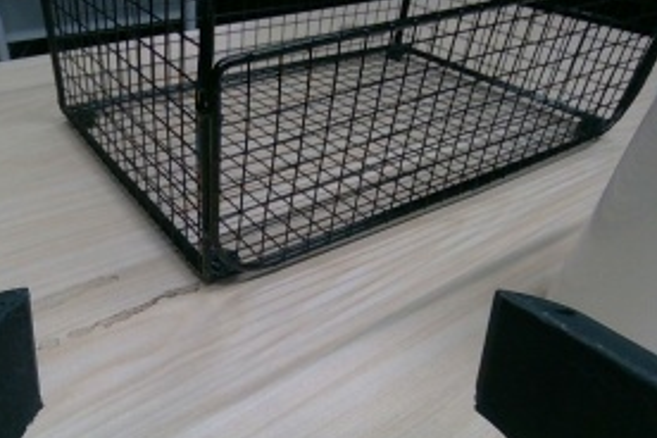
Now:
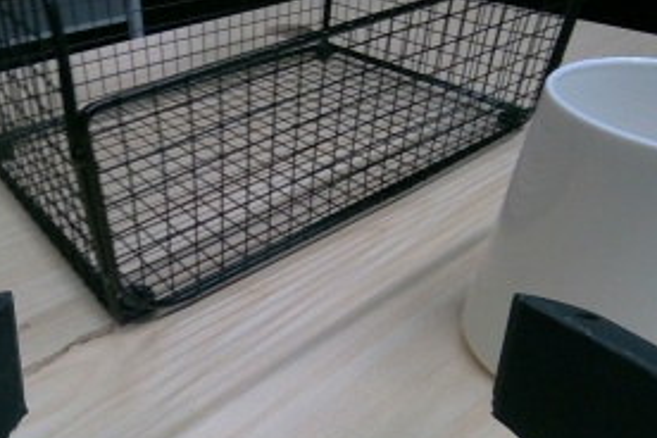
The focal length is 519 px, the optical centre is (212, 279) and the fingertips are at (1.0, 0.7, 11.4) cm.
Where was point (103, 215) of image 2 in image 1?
[216, 169]
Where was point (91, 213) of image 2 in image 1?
[204, 166]
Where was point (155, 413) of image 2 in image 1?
[240, 366]
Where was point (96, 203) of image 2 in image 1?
[211, 156]
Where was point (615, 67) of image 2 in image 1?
out of view
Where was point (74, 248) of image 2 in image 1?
[160, 211]
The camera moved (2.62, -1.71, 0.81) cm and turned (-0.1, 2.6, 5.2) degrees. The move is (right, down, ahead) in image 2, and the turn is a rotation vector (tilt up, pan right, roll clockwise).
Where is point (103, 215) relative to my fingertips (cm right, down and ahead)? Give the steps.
In image 1: (216, 169)
Lens distortion: small
Corrected for the turn = (216, 169) rotated by (0.1, -2.6, -5.2) degrees = (182, 169)
Shift in x = 182 - 103 = 79 px
Pixels from centre = 182 - 212 = -30 px
Depth = (focal length * move right - pixels from centre * move ahead) / shift = (519 * 2.62 - (-30) * 0.81) / 79 = (1359.78 - (-24.3)) / 79 = 1384.08 / 79 = 17.5 cm
Right of the camera = (x - centre x) * depth / focal length = (103 - 212) * 17.5 / 519 = -3.7 cm
Down from the camera = (y - centre y) * depth / focal length = (215 - 279) * 17.5 / 519 = -2.2 cm
Offset = (right, down, depth) - fingertips = (-3.7, -2.2, 17.5) - (1.0, 0.7, 11.4) = (-4.7, -2.9, 6.1) cm
Between the fingers? no
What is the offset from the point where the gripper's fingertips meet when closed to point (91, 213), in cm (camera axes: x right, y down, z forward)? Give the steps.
In image 1: (204, 166)
Lens distortion: small
Corrected for the turn = (204, 166) rotated by (0.1, -2.6, -5.2) degrees = (170, 167)
Shift in x = 170 - 91 = 79 px
Pixels from centre = 170 - 212 = -42 px
Depth = (focal length * move right - pixels from centre * move ahead) / shift = (519 * 2.62 - (-42) * 0.81) / 79 = (1359.78 - (-34.02)) / 79 = 1393.8 / 79 = 17.6 cm
Right of the camera = (x - centre x) * depth / focal length = (91 - 212) * 17.6 / 519 = -4.1 cm
Down from the camera = (y - centre y) * depth / focal length = (213 - 279) * 17.6 / 519 = -2.2 cm
Offset = (right, down, depth) - fingertips = (-4.1, -2.2, 17.6) - (1.0, 0.7, 11.4) = (-5.1, -2.9, 6.2) cm
Between the fingers? no
